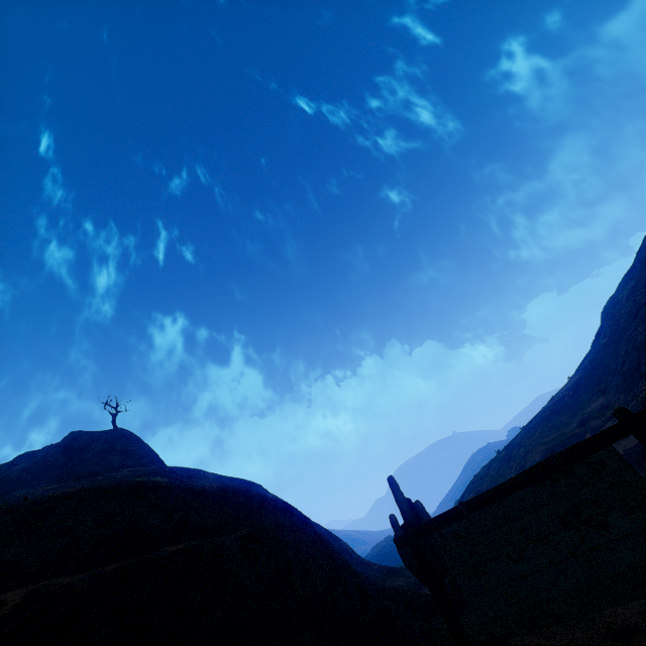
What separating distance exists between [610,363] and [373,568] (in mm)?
28401

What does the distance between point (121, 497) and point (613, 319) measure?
4724 centimetres

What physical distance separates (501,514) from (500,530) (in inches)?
7.0

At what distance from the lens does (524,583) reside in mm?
3562

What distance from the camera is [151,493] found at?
10.1 metres

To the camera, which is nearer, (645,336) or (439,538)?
(439,538)

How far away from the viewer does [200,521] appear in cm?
959

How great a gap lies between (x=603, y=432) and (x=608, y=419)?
82.2ft

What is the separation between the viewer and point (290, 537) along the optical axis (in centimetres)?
898

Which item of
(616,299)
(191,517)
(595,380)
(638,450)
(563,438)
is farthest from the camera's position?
(616,299)

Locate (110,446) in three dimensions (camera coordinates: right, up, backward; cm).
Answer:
(-1868, -1087, -2839)

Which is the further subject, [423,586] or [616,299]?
[616,299]

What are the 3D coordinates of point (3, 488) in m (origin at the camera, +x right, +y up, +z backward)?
(-22.30, -11.52, -22.55)

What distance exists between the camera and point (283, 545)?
852 centimetres

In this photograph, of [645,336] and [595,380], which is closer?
[645,336]

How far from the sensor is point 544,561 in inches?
138

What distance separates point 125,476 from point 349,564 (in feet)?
47.2

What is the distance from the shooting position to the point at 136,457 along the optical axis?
1126 inches

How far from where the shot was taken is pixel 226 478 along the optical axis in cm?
2792

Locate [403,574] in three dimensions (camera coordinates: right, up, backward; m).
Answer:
(5.48, -17.19, -22.05)

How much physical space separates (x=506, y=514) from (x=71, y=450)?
1410 inches

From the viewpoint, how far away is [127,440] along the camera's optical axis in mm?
29547

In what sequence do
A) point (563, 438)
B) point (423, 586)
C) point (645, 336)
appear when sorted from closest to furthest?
point (423, 586) → point (645, 336) → point (563, 438)
